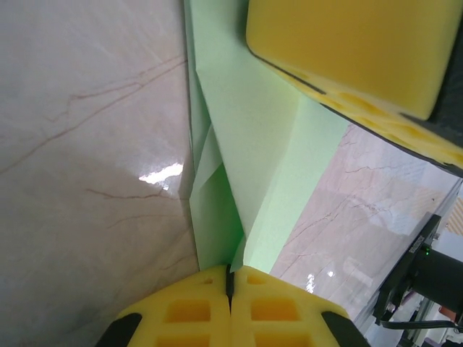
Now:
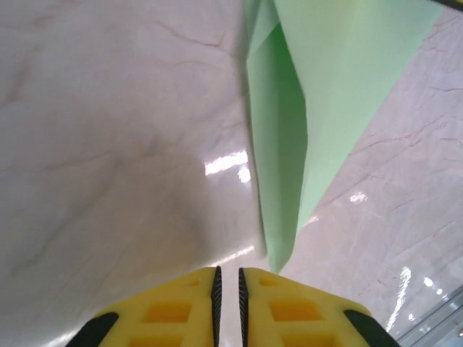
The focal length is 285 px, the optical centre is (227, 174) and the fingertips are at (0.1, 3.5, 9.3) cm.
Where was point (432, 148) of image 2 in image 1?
[346, 216]
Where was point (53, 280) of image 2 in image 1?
out of view
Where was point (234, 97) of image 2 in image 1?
[178, 235]
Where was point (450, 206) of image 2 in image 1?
[358, 253]
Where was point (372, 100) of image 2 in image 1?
[303, 196]
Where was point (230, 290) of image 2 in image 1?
out of view
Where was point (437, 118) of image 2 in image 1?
[349, 193]
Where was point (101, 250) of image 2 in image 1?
out of view
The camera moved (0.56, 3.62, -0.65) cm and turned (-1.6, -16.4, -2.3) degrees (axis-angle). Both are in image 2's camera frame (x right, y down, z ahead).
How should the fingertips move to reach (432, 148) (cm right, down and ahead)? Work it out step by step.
Match in image 1: (346, 216)
Lens distortion: small
With the camera's turn undone = (346, 216) rotated by (1.6, 16.4, 2.3) degrees = (455, 222)
Disparity in y = 222 − 148 = 74 px
Pixels from centre = 222 − 174 = 48 px
Depth = (focal length × move down − pixels from centre × move ahead) / disparity = (285 × 3.62 − 48 × (-0.65)) / 74 = (1031.7 − (-31.2)) / 74 = 1062.9 / 74 = 14.4 cm
Right of the camera ≈ 10.6 cm
Down from the camera ≈ -1.3 cm
Offset = (right, down, depth) − fingertips = (10.6, -1.3, 14.4) − (0.1, 3.5, 9.3) = (10.5, -4.8, 5.1) cm
Between the fingers? no
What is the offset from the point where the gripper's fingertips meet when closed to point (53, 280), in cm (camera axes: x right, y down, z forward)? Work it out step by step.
Match in image 1: out of view, so can't triangulate
Estimated depth ≈ 7.7 cm
Right of the camera = (x − centre x) × depth / focal length = (53 − 227) × 7.7 / 285 = -4.7 cm
Down from the camera = (y − centre y) × depth / focal length = (280 − 174) × 7.7 / 285 = 2.9 cm
Offset = (right, down, depth) − fingertips = (-4.7, 2.9, 7.7) − (0.1, 3.5, 9.3) = (-4.8, -0.6, -1.6) cm
Between the fingers? maybe
